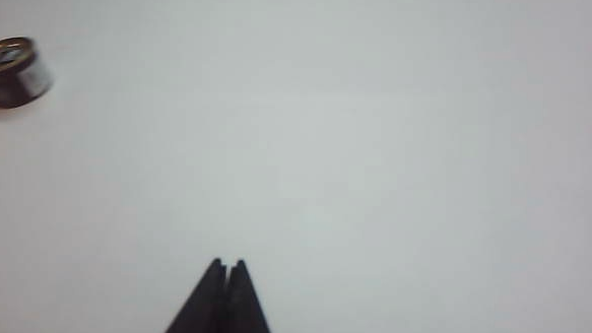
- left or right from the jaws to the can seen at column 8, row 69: left
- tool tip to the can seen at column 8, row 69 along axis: 10.1 inches
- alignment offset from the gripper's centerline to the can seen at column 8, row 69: 8.1 inches left and 3.5 inches down
